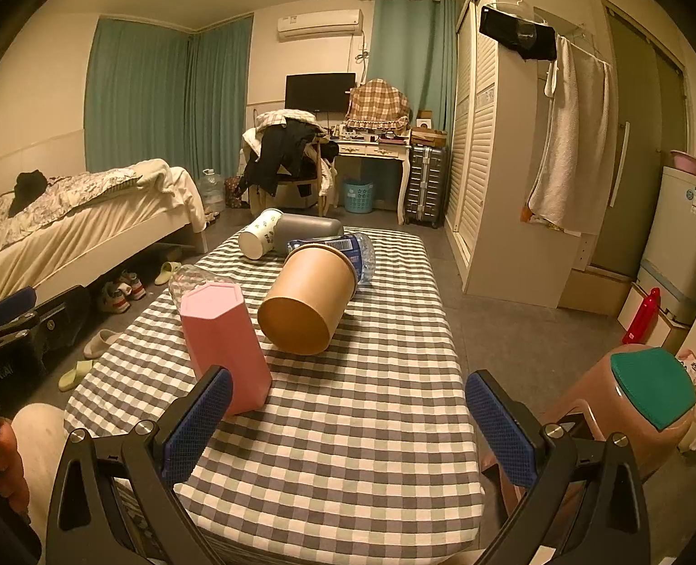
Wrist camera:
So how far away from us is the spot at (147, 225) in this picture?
1164 mm
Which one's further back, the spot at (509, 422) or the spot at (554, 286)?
The spot at (554, 286)
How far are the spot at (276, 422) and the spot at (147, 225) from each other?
1442 mm
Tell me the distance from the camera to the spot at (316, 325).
240 mm
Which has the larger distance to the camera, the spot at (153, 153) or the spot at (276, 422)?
The spot at (153, 153)
